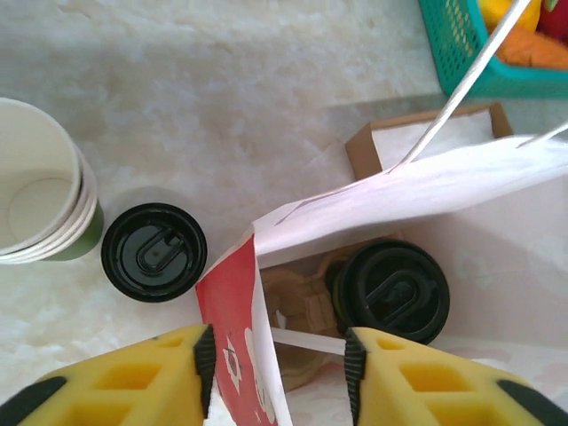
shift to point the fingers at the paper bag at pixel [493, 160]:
Right by 10 centimetres and up by 2 centimetres.
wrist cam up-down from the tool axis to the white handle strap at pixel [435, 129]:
Up by 5 centimetres.
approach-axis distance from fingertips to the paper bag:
9 centimetres.
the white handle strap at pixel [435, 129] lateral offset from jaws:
Right by 5 centimetres.
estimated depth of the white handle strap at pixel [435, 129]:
11 centimetres.
